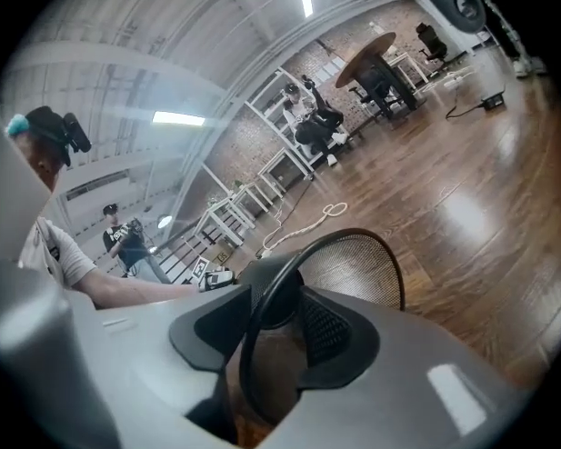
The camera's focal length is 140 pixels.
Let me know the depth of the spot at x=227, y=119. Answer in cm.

It's 282.0 centimetres away.

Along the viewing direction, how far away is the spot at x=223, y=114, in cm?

The spot at x=223, y=114 sits about 276.3 centimetres away.

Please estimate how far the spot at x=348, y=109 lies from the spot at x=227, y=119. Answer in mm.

Just about 2861 millimetres.

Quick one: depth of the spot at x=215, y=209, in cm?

Approximately 194.5 centimetres.

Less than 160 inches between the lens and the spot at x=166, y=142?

Yes.

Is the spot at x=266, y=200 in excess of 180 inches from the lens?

No.

